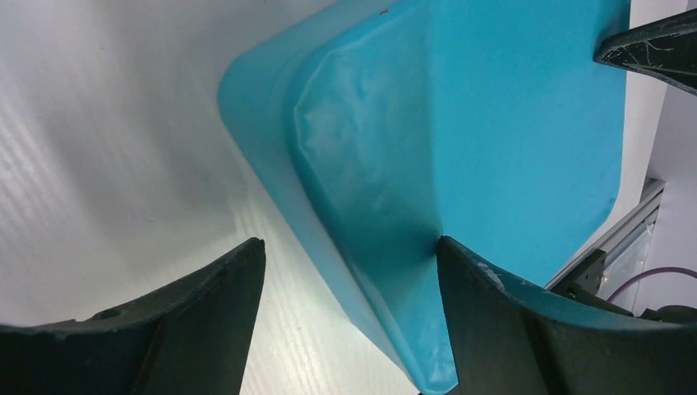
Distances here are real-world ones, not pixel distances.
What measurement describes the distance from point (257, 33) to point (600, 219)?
0.760 ft

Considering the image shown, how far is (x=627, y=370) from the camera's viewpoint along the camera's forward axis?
5.0cm

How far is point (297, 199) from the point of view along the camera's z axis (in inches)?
4.79

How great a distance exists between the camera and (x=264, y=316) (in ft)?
0.598

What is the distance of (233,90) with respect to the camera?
127 mm

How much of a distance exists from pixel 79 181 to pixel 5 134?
22 millimetres

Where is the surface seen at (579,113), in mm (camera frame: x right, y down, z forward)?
(114, -43, 178)

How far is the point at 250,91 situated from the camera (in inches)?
4.55

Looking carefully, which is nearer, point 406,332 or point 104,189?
point 104,189

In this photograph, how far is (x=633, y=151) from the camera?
42.7 cm

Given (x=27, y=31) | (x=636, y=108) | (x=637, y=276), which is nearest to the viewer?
(x=27, y=31)

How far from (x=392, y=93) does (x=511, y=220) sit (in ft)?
0.327

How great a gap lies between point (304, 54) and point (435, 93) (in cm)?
4.7

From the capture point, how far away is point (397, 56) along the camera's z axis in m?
0.106

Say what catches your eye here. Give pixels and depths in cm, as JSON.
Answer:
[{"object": "box", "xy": [493, 124], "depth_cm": 14.3}]

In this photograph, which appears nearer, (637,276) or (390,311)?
(390,311)

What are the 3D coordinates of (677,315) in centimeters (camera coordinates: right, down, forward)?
(30.6, 11.0, 33.2)

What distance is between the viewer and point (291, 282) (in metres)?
0.186
